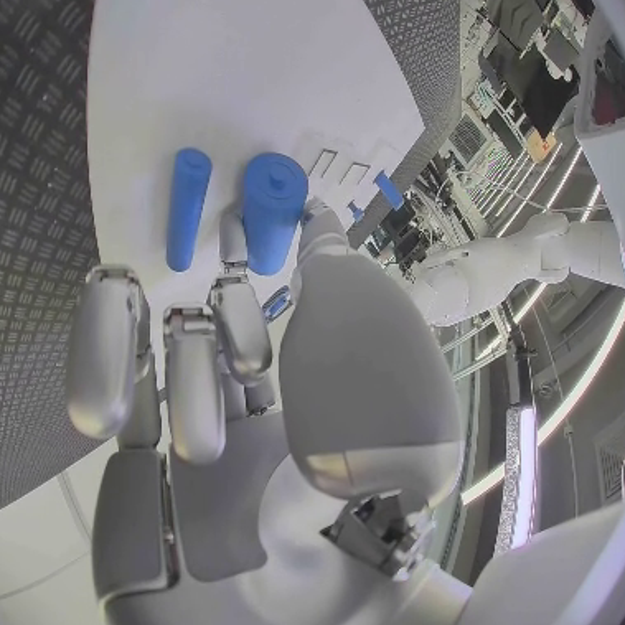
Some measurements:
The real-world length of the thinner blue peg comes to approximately 5.4 centimeters.
